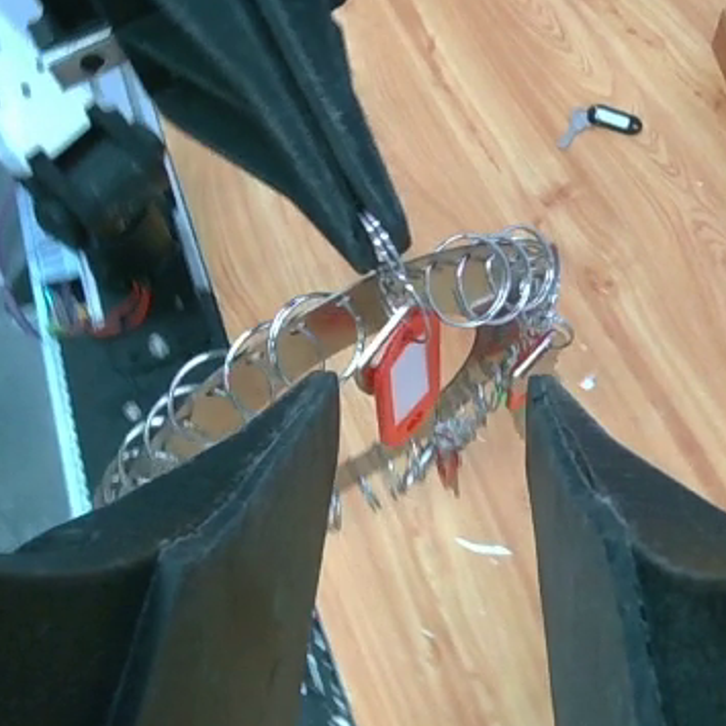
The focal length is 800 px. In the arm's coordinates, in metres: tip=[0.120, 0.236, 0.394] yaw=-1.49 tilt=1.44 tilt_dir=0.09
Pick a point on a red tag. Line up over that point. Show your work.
Red tag: at (403, 377)
Where the gripper would land: (465, 672)
Offset right in the image: about -0.008 m
Offset up in the image: about 0.020 m
Image right, in the arm's axes = (cos(yaw), sin(yaw)) = (cos(-1.49), sin(-1.49)) = (0.081, -0.997)
Image up, in the arm's axes = (-sin(yaw), cos(yaw)) = (0.997, 0.081)
Move = offset right * image right + offset up * image up = -0.008 * (0.081, -0.997) + 0.020 * (0.997, 0.081) = (0.019, 0.010) m
New position = tip + move = (0.120, 0.236) + (0.019, 0.010) = (0.139, 0.246) m
Distance to move = sqrt(0.019^2 + 0.010^2) = 0.021 m
Already lined up (within 0.02 m)? 0.021 >= 0.02, so no
